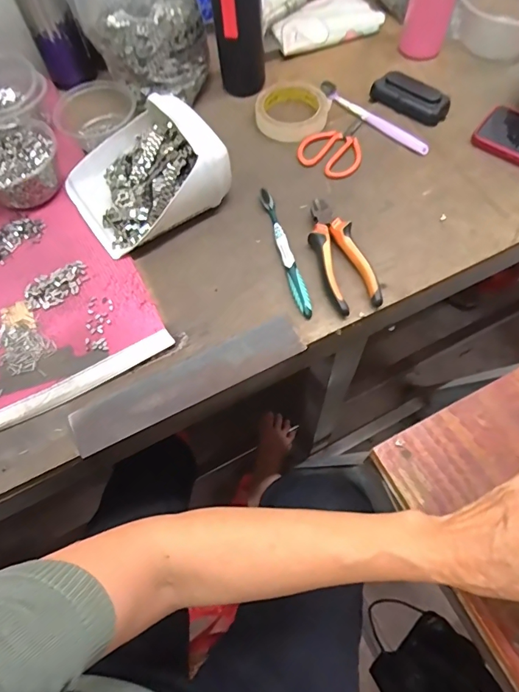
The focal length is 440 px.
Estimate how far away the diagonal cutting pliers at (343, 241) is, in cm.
50.6
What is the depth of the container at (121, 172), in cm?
52.5
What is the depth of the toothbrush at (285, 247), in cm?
51.5
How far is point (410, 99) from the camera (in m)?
0.598
